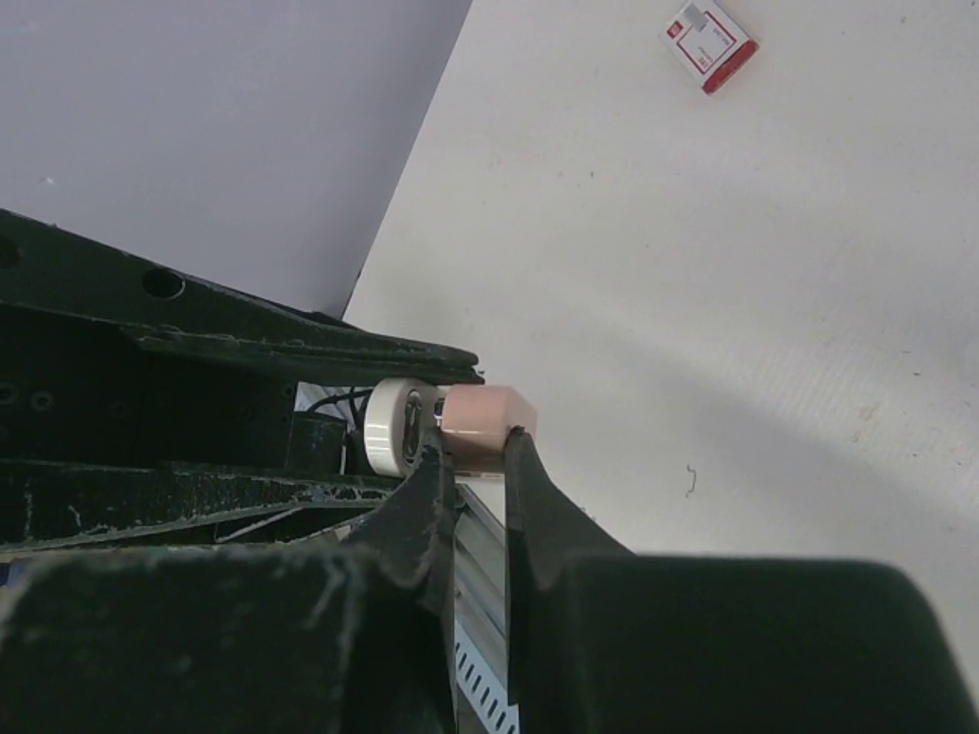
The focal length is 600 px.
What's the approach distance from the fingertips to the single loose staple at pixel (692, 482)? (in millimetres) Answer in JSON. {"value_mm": 95}
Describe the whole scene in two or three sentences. Dark gripper fingers at the bottom of the view meet at a small pink and cream object, which also sits between the jaws of a dark green mechanical part on the left. Behind them is a pale, slightly marked surface with a small red-and-white box near the top and a thin bent piece lying on it. A plain grey-lilac area fills the upper left.
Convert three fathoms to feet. 18 feet
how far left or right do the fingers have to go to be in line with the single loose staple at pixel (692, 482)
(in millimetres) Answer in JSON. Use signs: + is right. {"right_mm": 122}
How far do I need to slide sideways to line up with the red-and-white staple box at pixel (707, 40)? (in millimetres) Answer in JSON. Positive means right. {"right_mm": 144}
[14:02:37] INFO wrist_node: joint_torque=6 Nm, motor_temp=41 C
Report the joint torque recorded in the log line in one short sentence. The joint torque was 6 Nm.
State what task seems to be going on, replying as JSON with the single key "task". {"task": "handling a small pink and cream object held between dark jaws"}
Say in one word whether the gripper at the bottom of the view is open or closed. Closed
